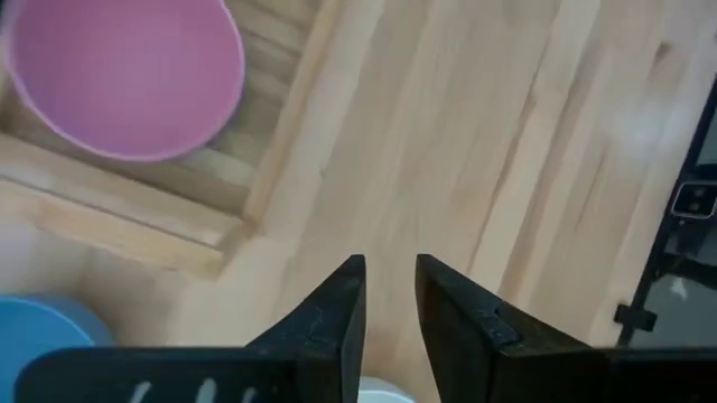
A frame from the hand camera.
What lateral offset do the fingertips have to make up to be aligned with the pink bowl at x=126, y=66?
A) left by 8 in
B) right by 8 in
A)
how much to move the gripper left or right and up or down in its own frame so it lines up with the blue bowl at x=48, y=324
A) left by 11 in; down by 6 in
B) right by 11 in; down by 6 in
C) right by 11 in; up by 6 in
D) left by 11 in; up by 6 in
A)
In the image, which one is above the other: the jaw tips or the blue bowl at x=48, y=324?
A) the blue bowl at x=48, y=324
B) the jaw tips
B)
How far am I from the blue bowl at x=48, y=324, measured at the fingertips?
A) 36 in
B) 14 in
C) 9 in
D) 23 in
B)
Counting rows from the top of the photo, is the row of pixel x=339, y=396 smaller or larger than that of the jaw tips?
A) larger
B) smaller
A)
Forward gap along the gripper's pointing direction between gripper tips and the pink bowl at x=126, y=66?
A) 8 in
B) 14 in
A)
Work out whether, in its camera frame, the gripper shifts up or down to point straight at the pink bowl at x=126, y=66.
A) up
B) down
A)
